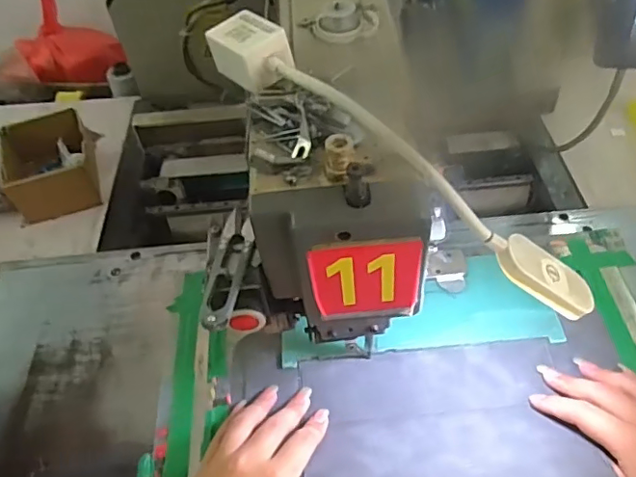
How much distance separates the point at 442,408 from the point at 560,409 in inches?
3.75

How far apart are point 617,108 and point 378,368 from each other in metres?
0.484

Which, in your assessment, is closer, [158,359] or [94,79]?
[158,359]

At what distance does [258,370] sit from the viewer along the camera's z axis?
49.7cm

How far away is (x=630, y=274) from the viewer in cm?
53.6

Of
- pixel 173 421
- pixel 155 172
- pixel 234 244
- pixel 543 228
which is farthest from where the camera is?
pixel 155 172

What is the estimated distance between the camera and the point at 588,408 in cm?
41.4

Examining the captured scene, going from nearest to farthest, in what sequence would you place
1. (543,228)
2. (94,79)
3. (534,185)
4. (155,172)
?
1. (543,228)
2. (534,185)
3. (155,172)
4. (94,79)

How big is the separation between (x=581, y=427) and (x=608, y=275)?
0.622 feet

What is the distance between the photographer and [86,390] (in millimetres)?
503

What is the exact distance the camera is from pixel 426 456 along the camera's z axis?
0.412 meters

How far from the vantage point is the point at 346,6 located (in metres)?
0.416

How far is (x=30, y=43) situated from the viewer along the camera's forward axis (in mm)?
938

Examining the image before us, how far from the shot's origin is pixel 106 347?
533 millimetres

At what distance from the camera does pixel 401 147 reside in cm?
32.2

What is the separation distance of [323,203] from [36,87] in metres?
0.807

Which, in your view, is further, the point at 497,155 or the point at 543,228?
the point at 497,155

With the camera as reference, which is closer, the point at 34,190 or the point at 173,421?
the point at 173,421

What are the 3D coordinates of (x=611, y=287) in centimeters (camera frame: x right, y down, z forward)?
(29.3, 4.9, 52.6)

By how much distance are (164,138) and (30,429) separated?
14.25 inches

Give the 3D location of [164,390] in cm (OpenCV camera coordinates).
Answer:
(-14.0, 13.9, 49.3)

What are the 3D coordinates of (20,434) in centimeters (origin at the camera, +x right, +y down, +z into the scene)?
(-26.4, 17.4, 48.3)

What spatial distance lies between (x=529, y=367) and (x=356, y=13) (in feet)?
1.088
